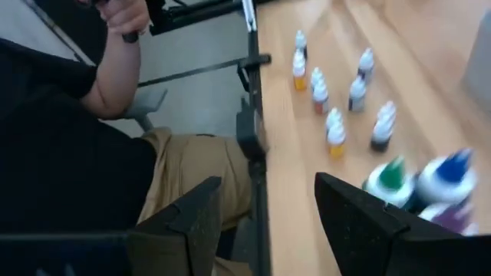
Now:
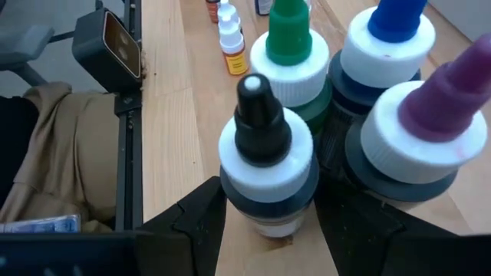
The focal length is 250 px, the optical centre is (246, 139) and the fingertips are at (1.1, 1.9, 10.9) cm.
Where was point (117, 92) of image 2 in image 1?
[250, 159]
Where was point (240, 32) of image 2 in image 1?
[343, 131]
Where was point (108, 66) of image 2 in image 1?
[253, 145]
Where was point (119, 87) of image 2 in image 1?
[253, 157]
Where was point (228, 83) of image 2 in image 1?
[329, 161]
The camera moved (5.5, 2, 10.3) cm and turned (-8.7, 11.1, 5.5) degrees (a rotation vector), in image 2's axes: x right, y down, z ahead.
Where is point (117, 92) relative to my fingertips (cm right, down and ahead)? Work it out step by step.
Match in image 1: (250, 159)
Lens distortion: small
With the camera's turn undone = (250, 159) rotated by (8.7, -11.1, -5.5) degrees = (201, 123)
Disparity in x = 201 - 117 = 84 px
Pixels from centre = 201 - 246 = -45 px
Depth = (focal length · move right - pixels from centre · move ahead) / disparity = (250 · 5.5 - (-45) · 10.3) / 84 = (1375 - (-463.5)) / 84 = 1838.5 / 84 = 21.9 cm
Right of the camera = (x - centre x) · depth / focal length = (117 - 246) · 21.9 / 250 = -11.3 cm
Down from the camera = (y - centre y) · depth / focal length = (92 - 139) · 21.9 / 250 = -4.1 cm
Offset = (right, down, depth) - fingertips = (-11.3, -4.1, 21.9) - (1.1, 1.9, 10.9) = (-12.4, -6.0, 11.0) cm
Between the fingers? no
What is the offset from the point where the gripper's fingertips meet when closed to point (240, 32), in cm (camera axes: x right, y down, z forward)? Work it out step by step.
Match in image 1: (343, 131)
Lens distortion: small
With the camera's turn undone = (343, 131) rotated by (8.7, -11.1, -5.5) degrees = (289, 87)
Disparity in y = 87 - 32 = 55 px
Pixels from centre = 87 - 139 = -52 px
Depth = (focal length · move down - pixels from centre · move ahead) / disparity = (250 · 2 - (-52) · 10.3) / 55 = (500 - (-535.6)) / 55 = 1035.6 / 55 = 18.8 cm
Right of the camera = (x - centre x) · depth / focal length = (240 - 246) · 18.8 / 250 = -0.5 cm
Down from the camera = (y - centre y) · depth / focal length = (32 - 139) · 18.8 / 250 = -8.0 cm
Offset = (right, down, depth) - fingertips = (-0.5, -8.0, 18.8) - (1.1, 1.9, 10.9) = (-1.6, -9.9, 7.9) cm
Between the fingers? no
